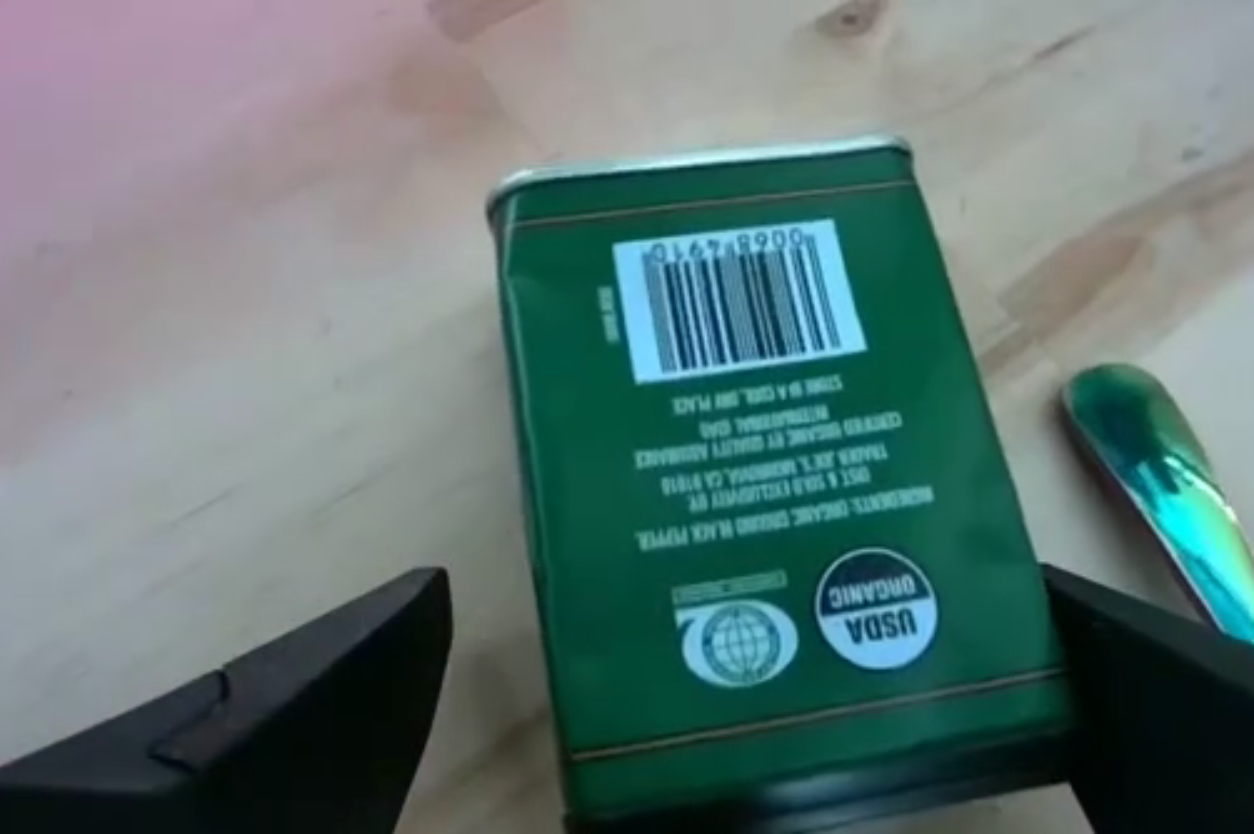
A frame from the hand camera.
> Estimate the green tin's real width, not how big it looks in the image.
53 mm
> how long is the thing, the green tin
78 mm
